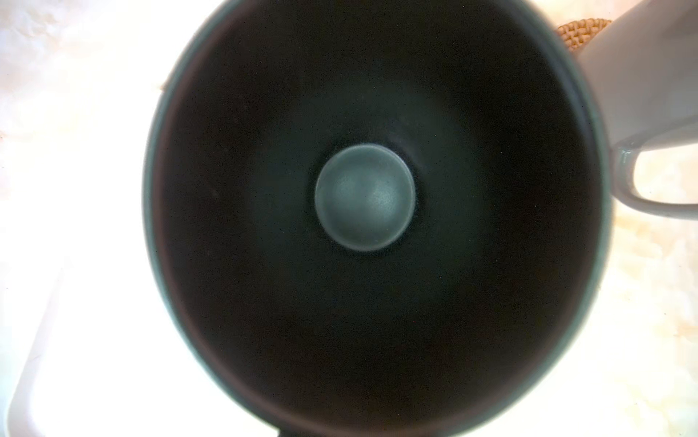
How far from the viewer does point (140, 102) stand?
18.4cm

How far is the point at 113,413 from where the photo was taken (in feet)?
0.610

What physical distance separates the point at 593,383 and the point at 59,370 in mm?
408

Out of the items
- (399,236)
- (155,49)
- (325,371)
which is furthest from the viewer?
(155,49)

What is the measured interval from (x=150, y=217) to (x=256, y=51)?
0.044 m

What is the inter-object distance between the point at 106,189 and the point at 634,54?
1.112 ft

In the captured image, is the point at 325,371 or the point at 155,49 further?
the point at 155,49

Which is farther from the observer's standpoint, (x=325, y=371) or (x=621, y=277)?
(x=621, y=277)

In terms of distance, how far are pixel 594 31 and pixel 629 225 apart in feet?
0.459

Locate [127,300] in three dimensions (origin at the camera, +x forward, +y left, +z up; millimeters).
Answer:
(185, 170, -65)

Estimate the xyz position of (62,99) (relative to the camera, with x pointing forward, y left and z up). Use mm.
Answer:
(184, 218, 77)

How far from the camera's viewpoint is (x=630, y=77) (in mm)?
128

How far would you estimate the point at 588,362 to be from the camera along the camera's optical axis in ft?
0.625

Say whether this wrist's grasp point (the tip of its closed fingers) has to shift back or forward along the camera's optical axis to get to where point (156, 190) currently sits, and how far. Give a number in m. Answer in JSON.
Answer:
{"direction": "back", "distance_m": 0.041}

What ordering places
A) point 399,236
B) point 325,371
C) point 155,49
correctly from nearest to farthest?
point 325,371 < point 399,236 < point 155,49

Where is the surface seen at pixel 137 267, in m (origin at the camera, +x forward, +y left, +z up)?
(0.185, 0.162, -0.041)

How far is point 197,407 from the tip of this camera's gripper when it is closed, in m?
0.175

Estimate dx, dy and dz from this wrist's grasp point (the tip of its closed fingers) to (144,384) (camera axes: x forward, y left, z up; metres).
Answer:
(0.092, 0.156, -0.074)

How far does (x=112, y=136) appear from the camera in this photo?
7.28 inches

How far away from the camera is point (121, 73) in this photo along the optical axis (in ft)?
0.604

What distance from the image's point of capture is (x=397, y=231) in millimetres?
133

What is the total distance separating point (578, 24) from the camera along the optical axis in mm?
182

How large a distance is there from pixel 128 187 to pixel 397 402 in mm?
225

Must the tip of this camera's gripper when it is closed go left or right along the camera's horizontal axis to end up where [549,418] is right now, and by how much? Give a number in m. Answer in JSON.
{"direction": "right", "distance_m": 0.153}

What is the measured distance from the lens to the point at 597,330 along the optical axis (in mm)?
190

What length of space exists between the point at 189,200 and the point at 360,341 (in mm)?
67

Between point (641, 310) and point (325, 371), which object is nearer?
point (325, 371)
